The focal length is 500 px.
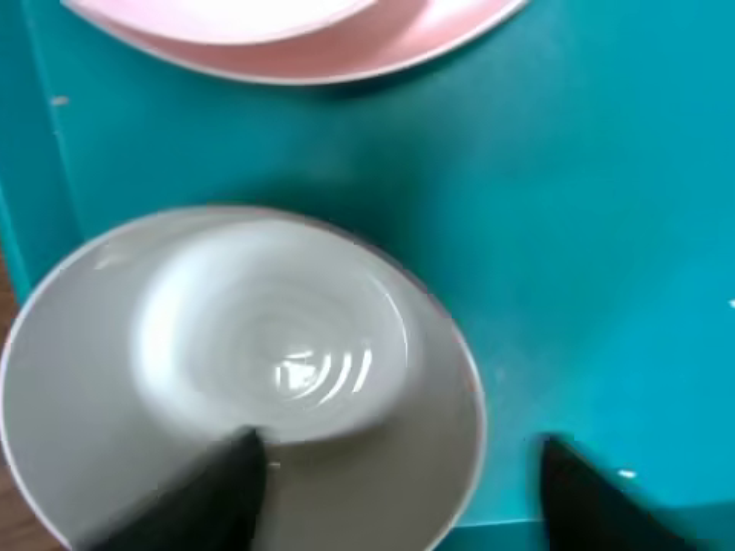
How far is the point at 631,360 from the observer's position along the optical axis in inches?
6.72

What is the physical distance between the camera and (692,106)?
0.148 metres

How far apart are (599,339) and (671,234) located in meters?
0.043

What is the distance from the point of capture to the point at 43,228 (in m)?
0.164

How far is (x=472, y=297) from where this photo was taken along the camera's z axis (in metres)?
0.168

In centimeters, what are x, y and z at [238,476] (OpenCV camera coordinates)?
(-1.9, 3.0, 7.5)

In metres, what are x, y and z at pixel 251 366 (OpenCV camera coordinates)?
(-0.038, 0.030, 0.169)

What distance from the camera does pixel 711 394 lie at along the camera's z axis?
0.173 meters

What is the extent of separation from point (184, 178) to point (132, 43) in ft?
0.131

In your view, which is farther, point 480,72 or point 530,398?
point 530,398

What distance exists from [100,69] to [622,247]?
0.576 feet

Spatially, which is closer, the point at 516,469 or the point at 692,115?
the point at 692,115

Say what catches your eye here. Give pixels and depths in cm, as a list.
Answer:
- white bowl [236,389]: 17.2 cm

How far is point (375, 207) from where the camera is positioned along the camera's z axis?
0.531ft

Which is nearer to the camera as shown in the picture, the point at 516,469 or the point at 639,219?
the point at 639,219

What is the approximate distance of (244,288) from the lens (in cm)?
16.0

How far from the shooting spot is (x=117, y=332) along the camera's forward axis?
0.481 ft

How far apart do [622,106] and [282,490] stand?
167 millimetres
